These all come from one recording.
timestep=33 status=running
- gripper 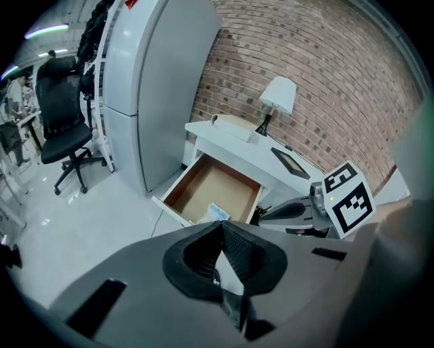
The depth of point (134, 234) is 53.9 cm.
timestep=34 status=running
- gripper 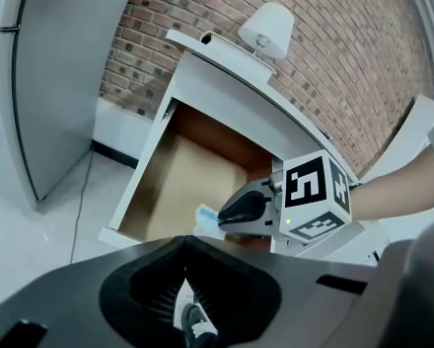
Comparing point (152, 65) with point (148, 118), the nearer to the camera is point (152, 65).
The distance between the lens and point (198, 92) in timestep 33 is 76.2 cm.
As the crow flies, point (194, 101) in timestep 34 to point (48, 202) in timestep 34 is 77.5 cm.
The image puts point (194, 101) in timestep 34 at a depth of 24.4 cm.
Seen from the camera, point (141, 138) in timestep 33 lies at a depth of 51.1 cm.
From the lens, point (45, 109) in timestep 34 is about 25.3 cm away.
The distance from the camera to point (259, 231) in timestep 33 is 7.8 cm.
